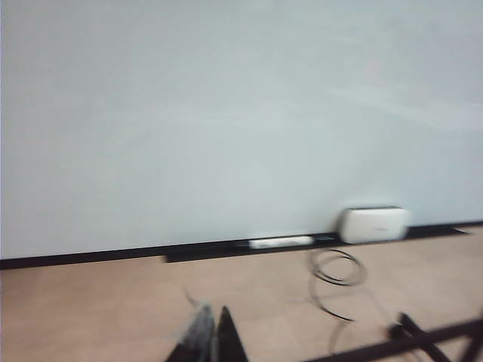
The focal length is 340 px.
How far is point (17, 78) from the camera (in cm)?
37.1
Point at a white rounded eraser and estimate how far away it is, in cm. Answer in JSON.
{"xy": [373, 225], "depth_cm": 59.4}
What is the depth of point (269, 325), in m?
1.260
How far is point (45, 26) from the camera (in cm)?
35.9
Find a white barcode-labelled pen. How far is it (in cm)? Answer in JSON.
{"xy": [281, 242], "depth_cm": 56.5}
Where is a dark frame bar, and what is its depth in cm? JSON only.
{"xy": [423, 339], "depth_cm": 86.5}
